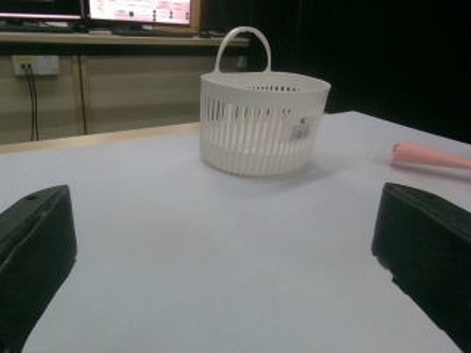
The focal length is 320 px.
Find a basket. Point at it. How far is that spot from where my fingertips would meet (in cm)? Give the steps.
Where the fingertips would meet: pixel (219, 197), depth ≈ 11.4 cm
Basket: pixel (261, 106), depth ≈ 32.4 cm
Ahead = object depth - fingertip depth = 32.4 - 11.4 = 21.0 cm
Right of the fingertips ≈ 6.1 cm
Down from the fingertips ≈ -7.9 cm
Distance = √(ahead² + right² + down²) = √(21.0² + 6.1² + (-7.9)²) = 23.3 cm
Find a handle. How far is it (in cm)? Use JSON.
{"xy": [240, 30], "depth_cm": 38.6}
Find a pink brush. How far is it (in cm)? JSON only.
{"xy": [415, 153], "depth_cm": 39.9}
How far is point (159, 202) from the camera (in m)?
0.308
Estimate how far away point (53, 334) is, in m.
0.178
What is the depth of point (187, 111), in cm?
176.1
